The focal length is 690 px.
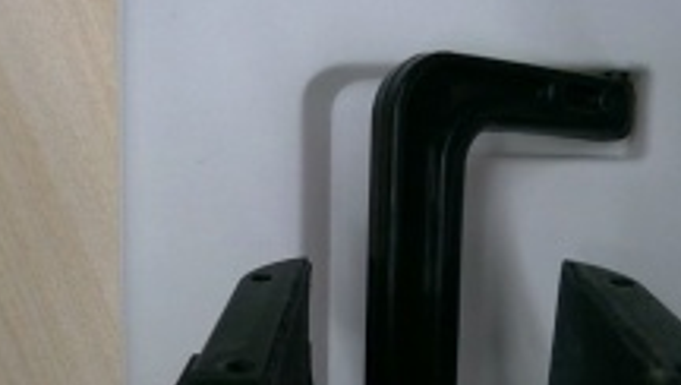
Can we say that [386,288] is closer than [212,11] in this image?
Yes

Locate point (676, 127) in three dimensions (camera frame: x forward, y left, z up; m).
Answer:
(0.122, -0.060, 0.011)

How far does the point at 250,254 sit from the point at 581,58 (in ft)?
0.224

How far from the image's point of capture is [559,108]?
11.6cm

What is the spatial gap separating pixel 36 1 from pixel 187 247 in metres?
0.069

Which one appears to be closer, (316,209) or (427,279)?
(427,279)

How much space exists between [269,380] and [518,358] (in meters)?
0.057

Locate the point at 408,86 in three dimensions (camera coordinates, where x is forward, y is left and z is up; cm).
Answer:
(9.2, -0.9, 1.4)

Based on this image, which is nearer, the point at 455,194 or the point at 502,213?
the point at 455,194

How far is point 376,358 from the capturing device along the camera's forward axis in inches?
3.66

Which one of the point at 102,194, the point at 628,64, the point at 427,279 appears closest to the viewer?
the point at 427,279

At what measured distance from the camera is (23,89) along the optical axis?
0.506 ft

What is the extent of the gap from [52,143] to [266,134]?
57mm

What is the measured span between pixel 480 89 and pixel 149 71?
62 mm

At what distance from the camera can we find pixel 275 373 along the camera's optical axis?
7.5 cm

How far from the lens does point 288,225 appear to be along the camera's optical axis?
12.6cm

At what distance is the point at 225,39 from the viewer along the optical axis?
0.125 m

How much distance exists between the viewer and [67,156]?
6.05 inches

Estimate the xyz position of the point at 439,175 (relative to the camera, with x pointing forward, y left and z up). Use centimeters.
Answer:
(9.2, -1.3, 0.2)

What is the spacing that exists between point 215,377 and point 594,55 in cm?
8.8

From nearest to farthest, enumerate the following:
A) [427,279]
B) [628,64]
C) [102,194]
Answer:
[427,279] → [628,64] → [102,194]

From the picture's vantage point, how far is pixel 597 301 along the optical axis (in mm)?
82

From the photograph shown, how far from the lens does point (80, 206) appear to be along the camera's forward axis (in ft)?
0.504
